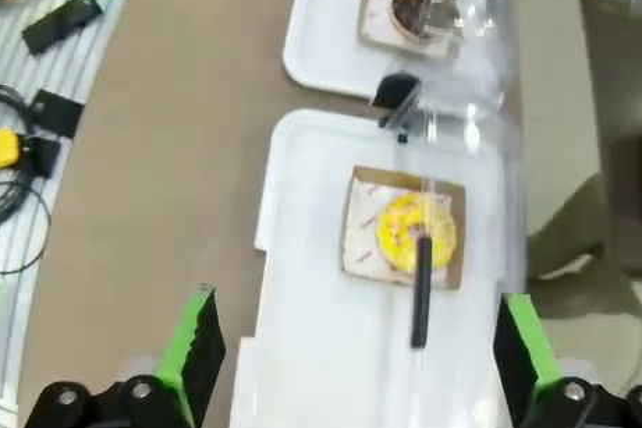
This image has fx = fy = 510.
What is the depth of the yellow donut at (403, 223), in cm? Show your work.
True size ≈ 9.4 cm
Edges: (377, 238), (454, 226)
Apparent size = sqrt((454 - 377)^2 + (238 - 226)^2) = 78 px
Distance = focal length * true size / apparent size = 510 * 9.4 / 78 = 61.5 cm
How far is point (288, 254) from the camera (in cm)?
57.2
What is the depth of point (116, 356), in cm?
50.5
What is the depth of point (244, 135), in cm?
62.3
